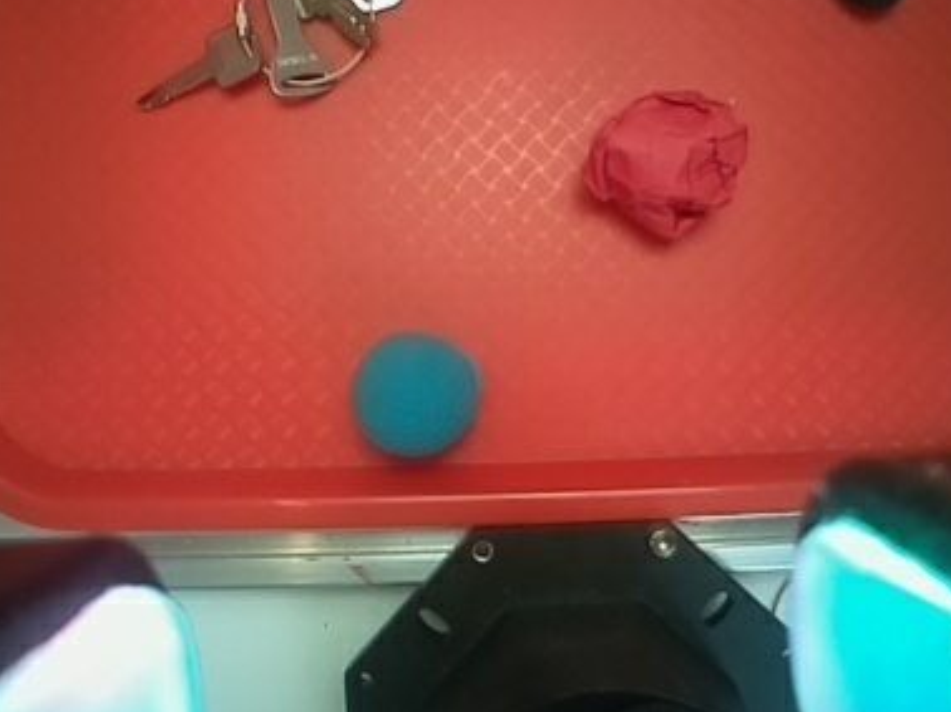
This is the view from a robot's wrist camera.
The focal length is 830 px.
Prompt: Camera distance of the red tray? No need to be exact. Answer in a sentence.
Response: From where the picture was taken, the red tray is about 29 centimetres away.

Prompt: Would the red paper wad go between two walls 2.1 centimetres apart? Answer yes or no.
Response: no

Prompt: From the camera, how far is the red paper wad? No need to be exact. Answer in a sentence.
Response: The range from the camera to the red paper wad is 26 centimetres.

